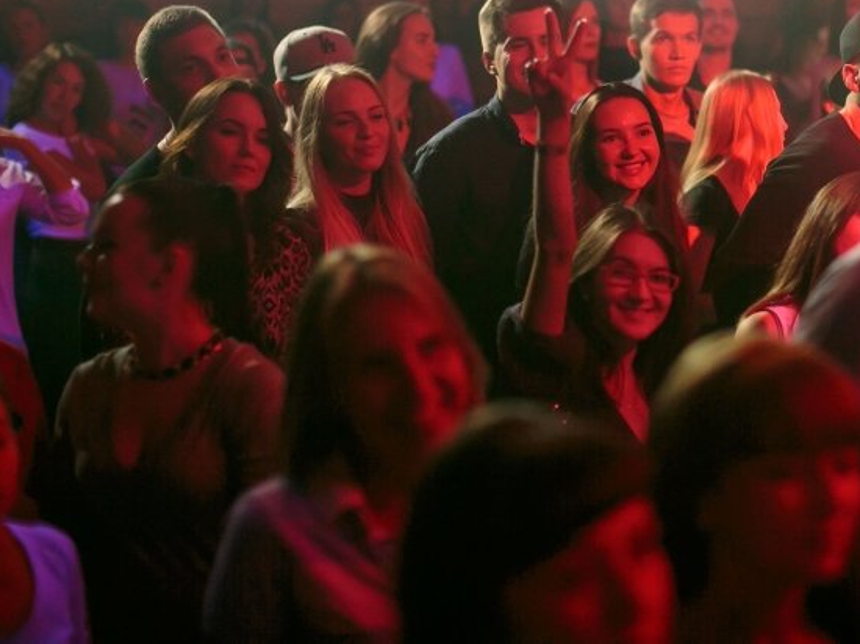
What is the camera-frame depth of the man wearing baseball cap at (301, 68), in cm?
673.8
